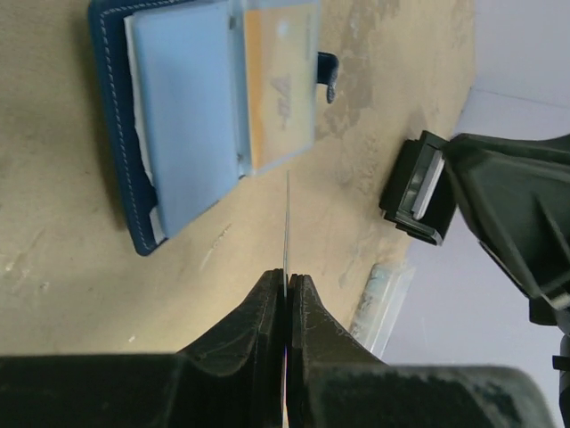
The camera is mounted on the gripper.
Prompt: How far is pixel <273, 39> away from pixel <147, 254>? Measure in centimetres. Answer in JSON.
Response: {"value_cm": 12.5}

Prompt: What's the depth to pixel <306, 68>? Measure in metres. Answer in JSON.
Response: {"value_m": 0.232}

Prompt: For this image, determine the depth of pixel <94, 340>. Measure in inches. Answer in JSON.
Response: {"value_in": 7.5}

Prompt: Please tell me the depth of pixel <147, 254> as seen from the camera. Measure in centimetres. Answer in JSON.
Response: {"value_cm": 17.8}

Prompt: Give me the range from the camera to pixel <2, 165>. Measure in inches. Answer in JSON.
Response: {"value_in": 5.2}

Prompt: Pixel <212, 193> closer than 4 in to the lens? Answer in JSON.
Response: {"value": false}

